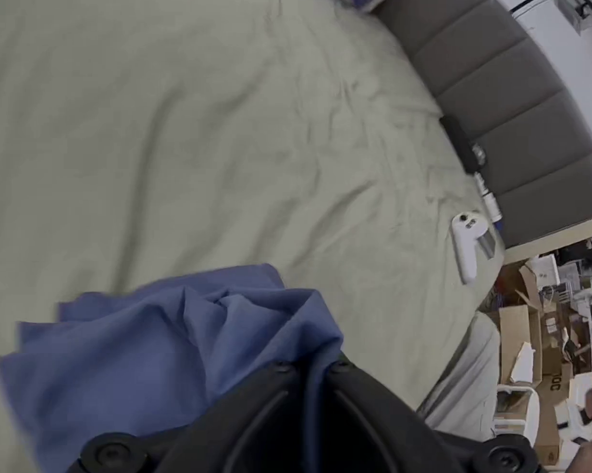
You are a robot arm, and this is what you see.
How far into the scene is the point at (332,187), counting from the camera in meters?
approximately 0.283 m
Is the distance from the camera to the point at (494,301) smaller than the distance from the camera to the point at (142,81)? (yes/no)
no
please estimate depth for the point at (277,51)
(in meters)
approximately 0.318 m
